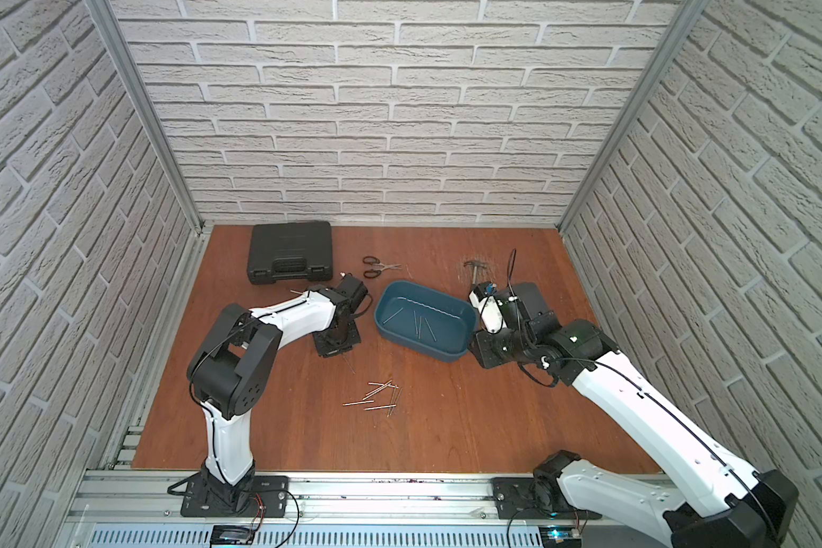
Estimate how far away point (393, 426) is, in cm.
84.8
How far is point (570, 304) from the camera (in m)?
1.048
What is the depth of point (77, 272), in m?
0.740
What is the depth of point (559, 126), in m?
1.008
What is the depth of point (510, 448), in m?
0.820
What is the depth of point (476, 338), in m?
0.685
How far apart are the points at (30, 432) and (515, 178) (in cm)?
124.0
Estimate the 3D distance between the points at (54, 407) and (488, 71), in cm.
112.1
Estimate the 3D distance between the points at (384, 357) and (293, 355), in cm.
22.4
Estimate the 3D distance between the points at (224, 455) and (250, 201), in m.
0.798
